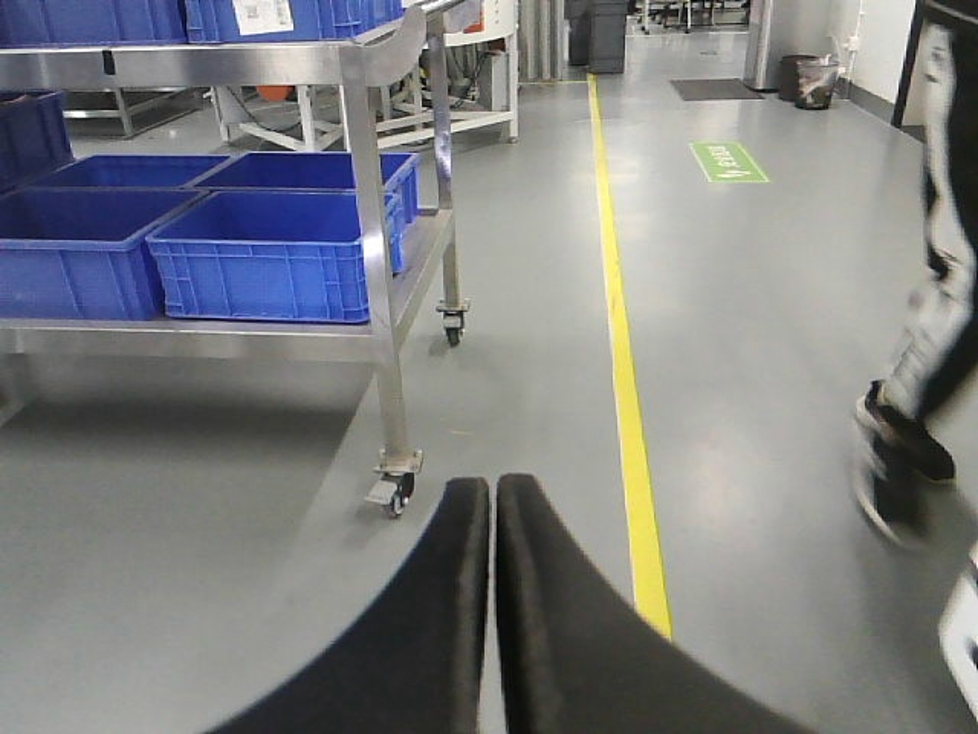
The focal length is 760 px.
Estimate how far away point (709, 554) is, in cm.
140.0
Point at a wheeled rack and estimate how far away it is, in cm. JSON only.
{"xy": [378, 57], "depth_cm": 114.3}
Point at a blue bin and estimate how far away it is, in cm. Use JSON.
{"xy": [260, 256], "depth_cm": 140.3}
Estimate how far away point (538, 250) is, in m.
2.79
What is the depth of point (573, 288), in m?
2.48
